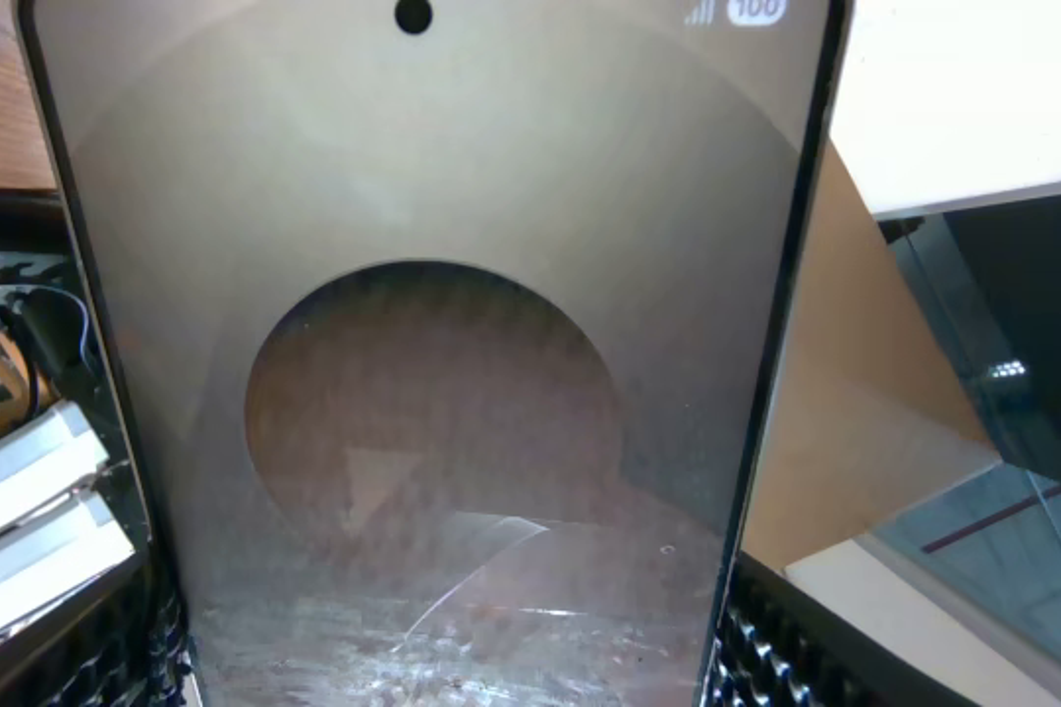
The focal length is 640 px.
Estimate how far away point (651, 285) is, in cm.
6.9
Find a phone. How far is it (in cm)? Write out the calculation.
Pixel: (441, 207)
Edge pixels: (107, 352), (777, 352)
Size in the image = 777 - 107 = 670 px
Physical size ≈ 7.8 cm
Distance = focal length × physical size / size in the image = 640 × 7.8 / 670 = 7.5 cm
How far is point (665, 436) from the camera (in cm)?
7.6
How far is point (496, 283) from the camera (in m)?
0.070
